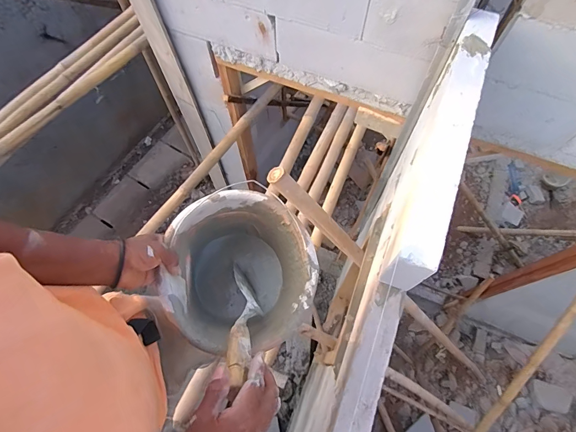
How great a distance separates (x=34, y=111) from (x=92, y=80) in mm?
337

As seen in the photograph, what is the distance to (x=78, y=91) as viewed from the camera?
185.6 centimetres

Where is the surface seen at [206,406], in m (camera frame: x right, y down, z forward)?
(-0.089, 0.210, 0.378)

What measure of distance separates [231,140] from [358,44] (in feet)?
2.954

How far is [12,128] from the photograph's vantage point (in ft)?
5.528

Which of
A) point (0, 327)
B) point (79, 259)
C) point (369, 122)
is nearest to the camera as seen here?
point (0, 327)

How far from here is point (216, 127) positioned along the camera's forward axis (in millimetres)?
2172

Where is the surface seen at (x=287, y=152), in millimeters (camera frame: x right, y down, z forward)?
(-3, -306, 1658)

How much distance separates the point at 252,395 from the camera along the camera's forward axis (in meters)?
0.387

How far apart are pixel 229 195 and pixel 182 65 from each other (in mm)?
1539

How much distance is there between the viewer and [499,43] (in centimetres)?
102.2

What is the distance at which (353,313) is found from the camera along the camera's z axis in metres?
1.048

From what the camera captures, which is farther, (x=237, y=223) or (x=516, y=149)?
(x=516, y=149)

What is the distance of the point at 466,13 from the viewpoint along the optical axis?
3.017ft

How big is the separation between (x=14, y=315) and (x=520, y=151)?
1.596m

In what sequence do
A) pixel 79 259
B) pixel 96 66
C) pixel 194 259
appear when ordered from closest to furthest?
1. pixel 79 259
2. pixel 194 259
3. pixel 96 66

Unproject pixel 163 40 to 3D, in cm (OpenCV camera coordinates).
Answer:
(-62.6, -88.7, 173.0)

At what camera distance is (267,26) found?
1329mm

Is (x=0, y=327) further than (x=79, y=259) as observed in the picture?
No

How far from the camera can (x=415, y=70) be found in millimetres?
1201

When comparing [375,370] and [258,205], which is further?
[375,370]

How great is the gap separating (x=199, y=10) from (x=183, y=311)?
53.18 inches

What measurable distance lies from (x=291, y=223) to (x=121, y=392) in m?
0.353
